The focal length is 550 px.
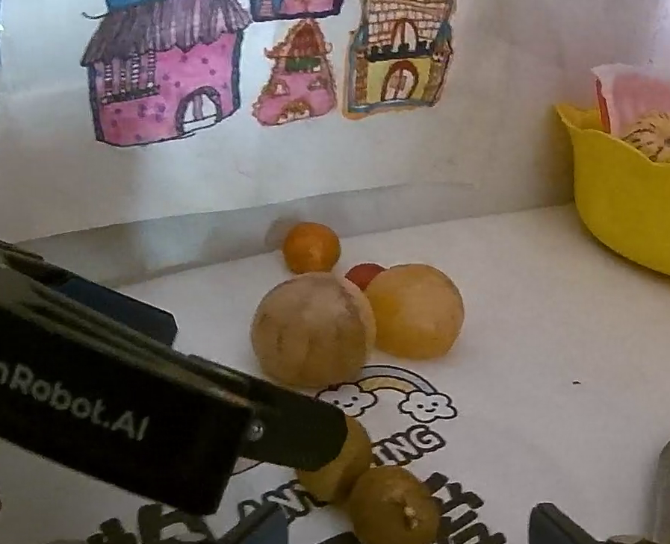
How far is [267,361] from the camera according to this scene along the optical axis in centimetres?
22.6

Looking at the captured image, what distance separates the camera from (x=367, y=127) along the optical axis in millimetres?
331

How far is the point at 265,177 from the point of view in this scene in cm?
30.3

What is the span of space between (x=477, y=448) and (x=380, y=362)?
64mm

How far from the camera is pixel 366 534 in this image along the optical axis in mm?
157

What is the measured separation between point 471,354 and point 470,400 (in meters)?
0.035

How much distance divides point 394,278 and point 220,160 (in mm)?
110

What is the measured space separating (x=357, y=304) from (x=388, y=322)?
1.07 inches

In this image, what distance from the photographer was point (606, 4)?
1.330ft

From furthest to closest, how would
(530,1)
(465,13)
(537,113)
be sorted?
(537,113) → (530,1) → (465,13)

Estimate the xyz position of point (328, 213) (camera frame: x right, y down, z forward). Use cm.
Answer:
(-0.5, -3.7, 35.4)

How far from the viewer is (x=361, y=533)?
159 mm

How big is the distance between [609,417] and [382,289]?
12.1cm

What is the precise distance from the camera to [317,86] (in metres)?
0.295

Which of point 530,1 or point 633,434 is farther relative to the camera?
point 530,1

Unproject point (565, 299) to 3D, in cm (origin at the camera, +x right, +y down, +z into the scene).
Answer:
(14.1, 1.4, 32.6)

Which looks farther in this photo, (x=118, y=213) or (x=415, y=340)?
(x=118, y=213)

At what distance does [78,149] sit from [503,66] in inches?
11.28

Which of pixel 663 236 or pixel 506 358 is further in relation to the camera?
pixel 663 236

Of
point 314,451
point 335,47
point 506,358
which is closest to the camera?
point 314,451

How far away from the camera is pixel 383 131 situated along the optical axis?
340mm

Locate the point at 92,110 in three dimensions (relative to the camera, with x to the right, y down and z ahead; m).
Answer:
(-0.116, -0.081, 0.243)

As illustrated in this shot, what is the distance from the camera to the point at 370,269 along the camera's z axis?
0.288 meters
